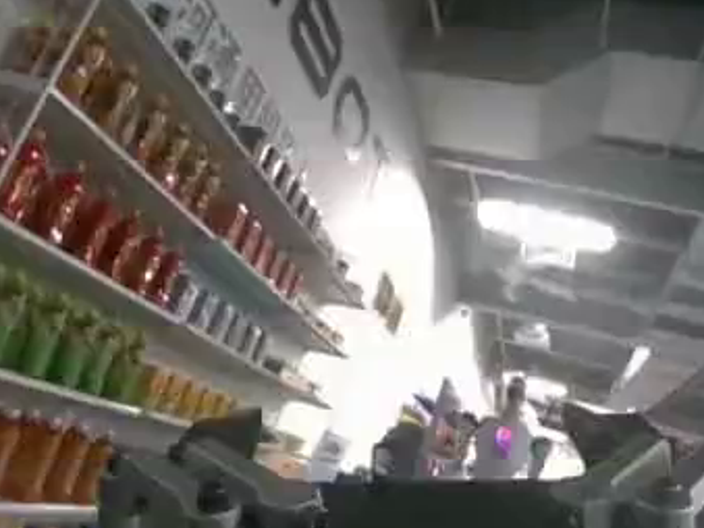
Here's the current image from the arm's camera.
Say whether the spot at pixel column 659, row 30 sits closer to the lens than the spot at pixel column 21, row 136 does. True or false?
=> False
Find the real distance, not the image one, between the spot at pixel column 42, row 190 and the spot at pixel column 385, row 144.
=> 3.29 m
Depth of the spot at pixel column 385, row 144 from the viewer?
=> 4.92 m
Checking: how far is the spot at pixel column 44, row 129 from the spot at pixel column 21, row 136?
=> 0.23 m
Relative to the spot at pixel column 42, row 190, how far back does the spot at pixel column 158, row 258 sit?
=> 0.57 m
